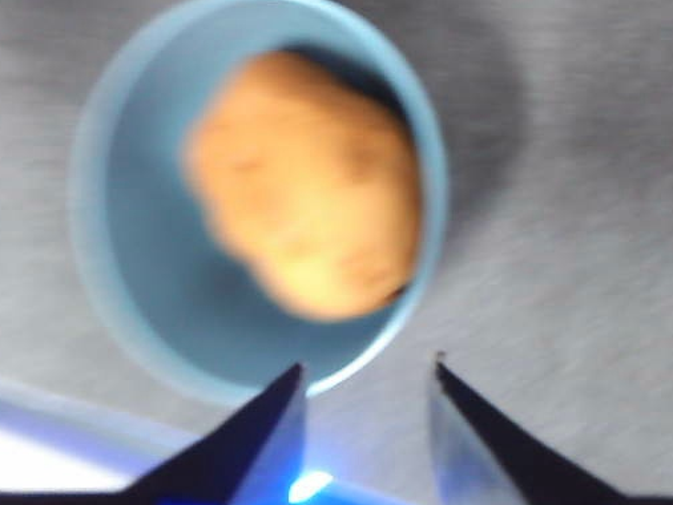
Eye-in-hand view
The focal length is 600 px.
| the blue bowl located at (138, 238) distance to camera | 22.0cm |
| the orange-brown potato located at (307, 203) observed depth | 17.7cm |
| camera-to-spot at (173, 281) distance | 22.5cm |
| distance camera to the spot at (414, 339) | 22.7cm |
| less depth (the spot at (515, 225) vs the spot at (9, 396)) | the spot at (515, 225) |
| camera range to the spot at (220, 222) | 20.2cm |
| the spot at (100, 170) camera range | 20.8cm |
